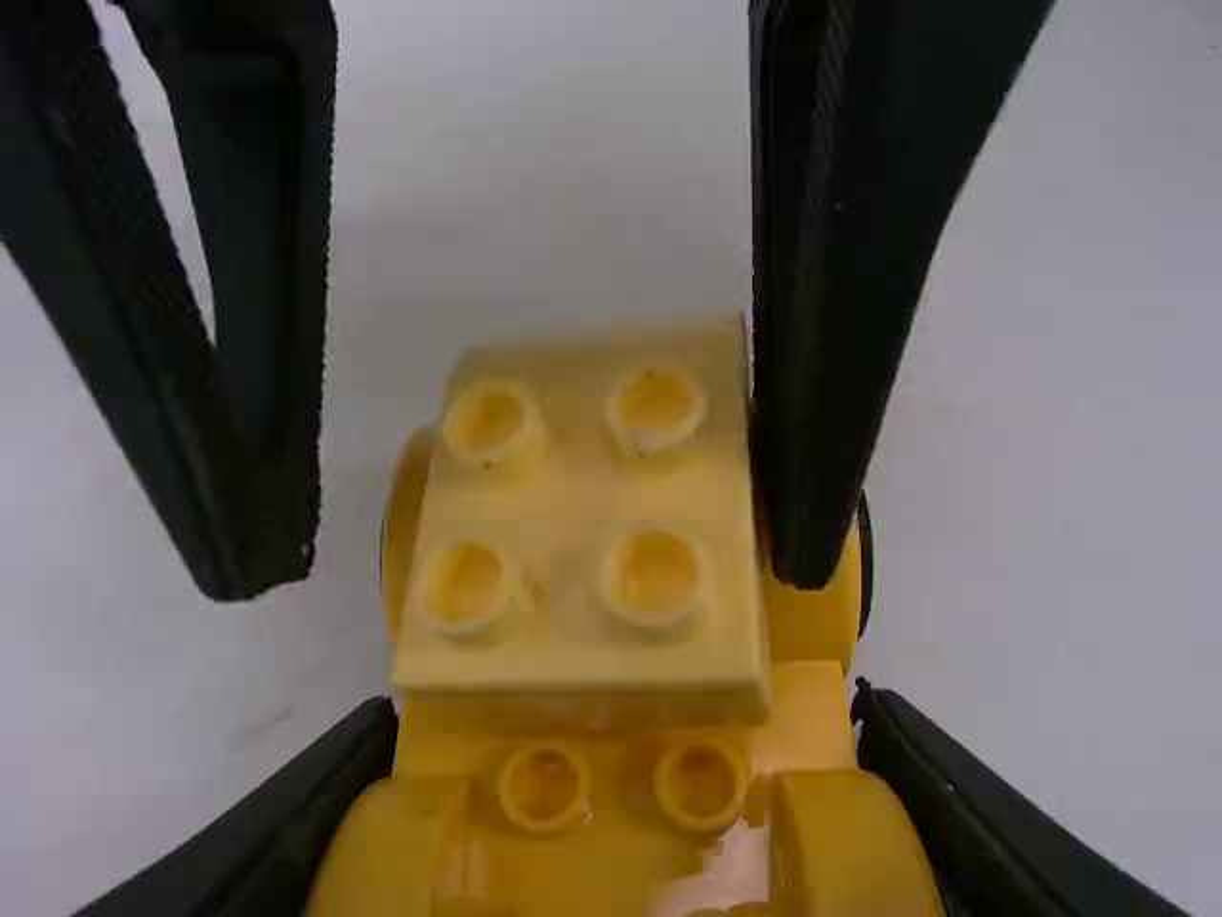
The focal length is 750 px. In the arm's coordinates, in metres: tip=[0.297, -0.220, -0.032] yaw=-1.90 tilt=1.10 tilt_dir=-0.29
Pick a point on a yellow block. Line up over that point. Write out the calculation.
Yellow block: at (583, 587)
Going straight down, the gripper lands at: (631, 736)
Error right in the picture ≈ -0.001 m
Error up in the picture ≈ 0.004 m
Picture right, in the arm's axes = (cos(yaw), sin(yaw)) = (cos(-1.90), sin(-1.90)) = (-0.323, -0.946)
Picture up, in the arm's axes = (-sin(yaw), cos(yaw)) = (0.946, -0.323)
Move = error right × picture right + error up × picture up = -0.001 × (-0.323, -0.946) + 0.004 × (0.946, -0.323) = (0.004, 0.000) m
Goal = tip + move = (0.297, -0.220) + (0.004, 0.000) = (0.301, -0.220) m
Length of the move = √(0.004² + 0.000²) = 0.004 m
Lined up already (within 0.02 m)? 0.004 < 0.02, so yes
